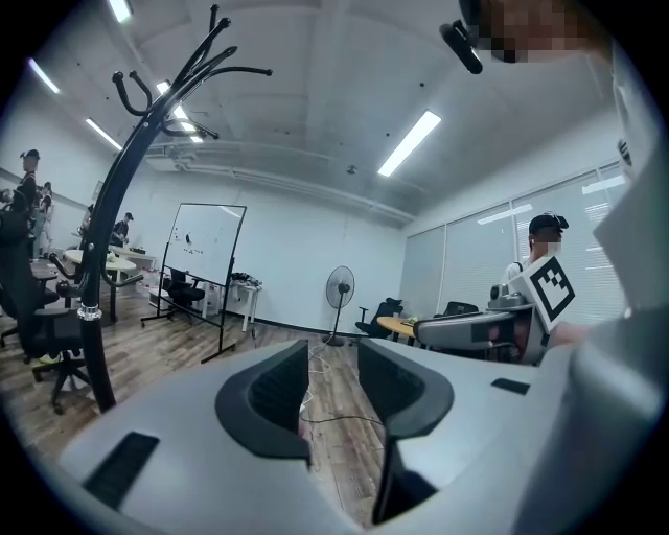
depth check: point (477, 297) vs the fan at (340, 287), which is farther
The fan at (340, 287)
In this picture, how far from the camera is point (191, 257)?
1.50 meters
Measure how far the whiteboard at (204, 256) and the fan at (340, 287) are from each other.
2.14 meters
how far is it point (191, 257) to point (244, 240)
1.43 meters
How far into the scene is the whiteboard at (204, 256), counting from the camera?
1.49 meters
